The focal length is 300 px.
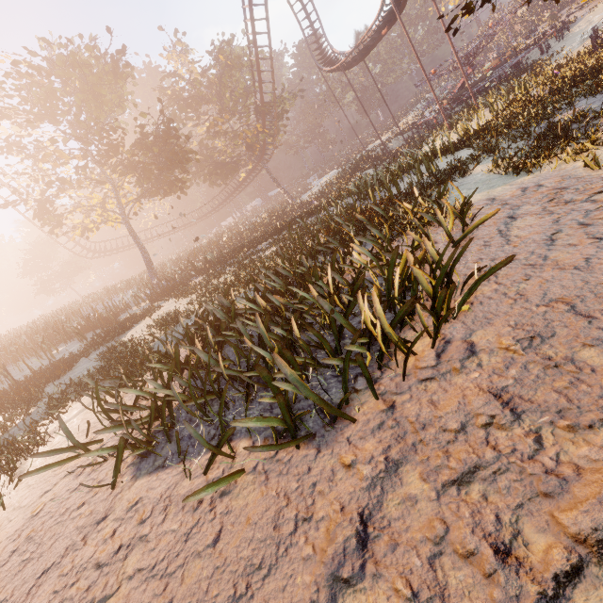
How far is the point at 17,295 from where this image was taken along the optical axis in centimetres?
6228

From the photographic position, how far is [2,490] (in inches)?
188

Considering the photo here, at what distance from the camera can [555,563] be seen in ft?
4.18

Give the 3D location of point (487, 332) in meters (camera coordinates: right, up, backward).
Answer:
(1.65, -0.27, -2.67)

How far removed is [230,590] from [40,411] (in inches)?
351

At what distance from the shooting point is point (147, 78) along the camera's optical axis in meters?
68.4

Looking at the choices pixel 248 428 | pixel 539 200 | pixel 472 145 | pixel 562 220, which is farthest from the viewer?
pixel 472 145

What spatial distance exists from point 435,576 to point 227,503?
5.33 ft

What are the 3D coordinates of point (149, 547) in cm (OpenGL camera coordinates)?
(-122, -198, -242)

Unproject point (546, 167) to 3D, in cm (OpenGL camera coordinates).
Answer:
(528, 289, -648)

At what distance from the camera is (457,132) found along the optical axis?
17.4 metres

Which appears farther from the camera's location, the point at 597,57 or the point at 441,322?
the point at 597,57

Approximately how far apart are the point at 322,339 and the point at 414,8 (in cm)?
9307

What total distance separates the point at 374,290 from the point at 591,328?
5.47ft

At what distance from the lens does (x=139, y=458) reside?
373 centimetres

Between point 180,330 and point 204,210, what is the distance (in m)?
75.4

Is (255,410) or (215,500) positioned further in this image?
(255,410)

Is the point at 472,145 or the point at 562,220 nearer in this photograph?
the point at 562,220

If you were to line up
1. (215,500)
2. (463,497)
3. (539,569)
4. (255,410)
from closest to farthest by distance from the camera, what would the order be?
(539,569), (463,497), (215,500), (255,410)

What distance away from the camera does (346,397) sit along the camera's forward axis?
2.47m

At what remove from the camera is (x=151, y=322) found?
12508 mm

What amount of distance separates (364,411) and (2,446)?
316 inches

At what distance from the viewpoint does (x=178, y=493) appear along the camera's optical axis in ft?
9.27
